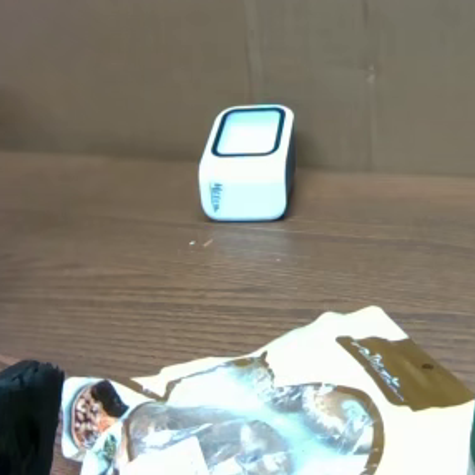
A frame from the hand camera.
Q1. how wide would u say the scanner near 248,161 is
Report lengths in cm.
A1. about 9.5 centimetres

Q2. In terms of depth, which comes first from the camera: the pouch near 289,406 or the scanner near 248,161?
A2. the pouch

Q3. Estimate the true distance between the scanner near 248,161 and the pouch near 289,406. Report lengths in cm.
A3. about 29.2 centimetres

